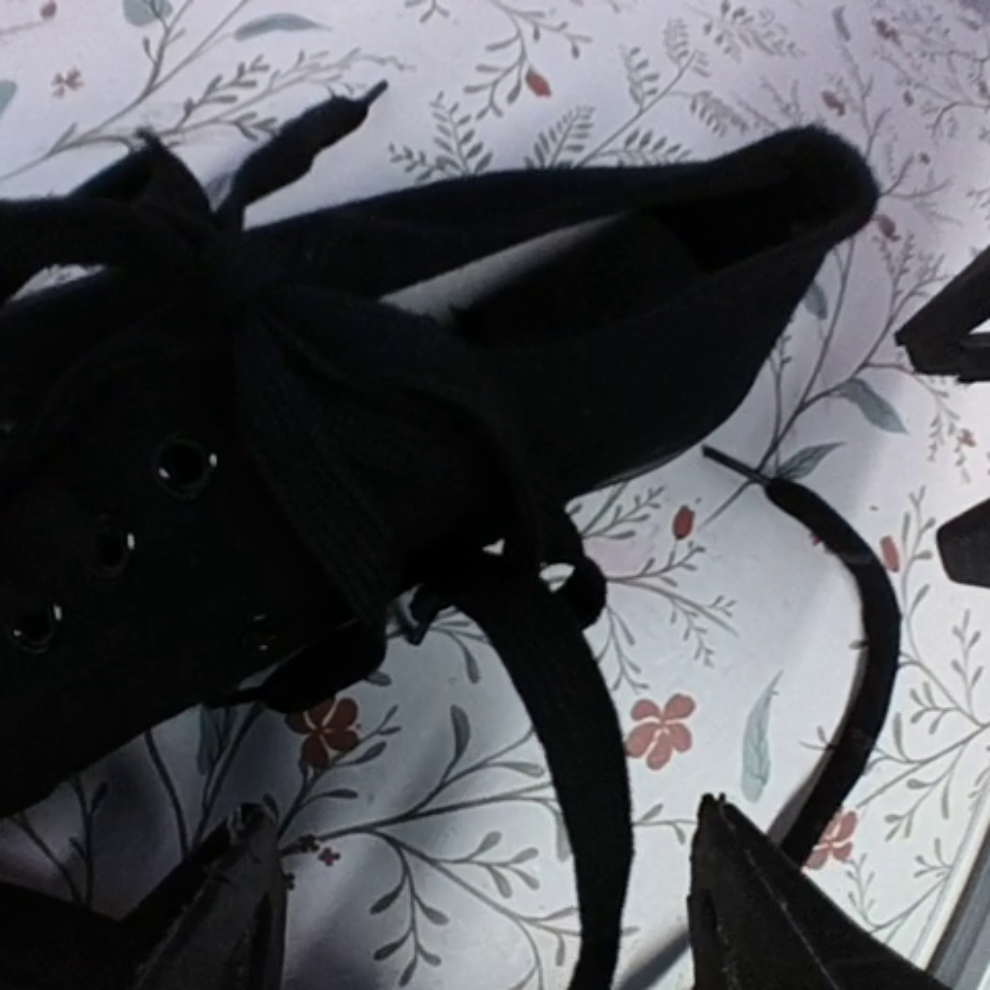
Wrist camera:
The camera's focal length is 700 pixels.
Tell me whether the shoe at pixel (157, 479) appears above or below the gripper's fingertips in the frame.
above

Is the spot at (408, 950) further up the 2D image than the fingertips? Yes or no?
no

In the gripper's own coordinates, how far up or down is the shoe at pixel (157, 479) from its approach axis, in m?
up by 0.051

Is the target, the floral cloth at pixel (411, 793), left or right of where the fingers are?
left

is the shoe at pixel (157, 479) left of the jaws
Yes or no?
yes

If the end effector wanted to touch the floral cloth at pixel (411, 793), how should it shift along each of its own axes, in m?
left by 0.015, then down by 0.026, then forward by 0.030

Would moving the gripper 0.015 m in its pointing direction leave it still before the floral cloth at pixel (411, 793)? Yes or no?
yes

